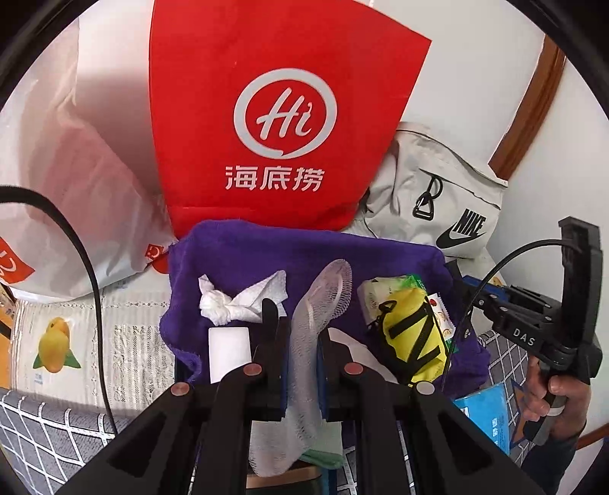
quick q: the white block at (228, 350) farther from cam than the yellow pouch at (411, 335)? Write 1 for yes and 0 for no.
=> 0
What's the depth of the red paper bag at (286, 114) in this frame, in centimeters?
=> around 16.0 cm
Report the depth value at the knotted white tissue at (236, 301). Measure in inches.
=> around 8.0 in
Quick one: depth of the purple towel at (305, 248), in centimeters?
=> around 26.1 cm
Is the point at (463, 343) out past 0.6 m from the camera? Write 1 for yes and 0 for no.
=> 0
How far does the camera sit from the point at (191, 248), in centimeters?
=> around 21.1 cm
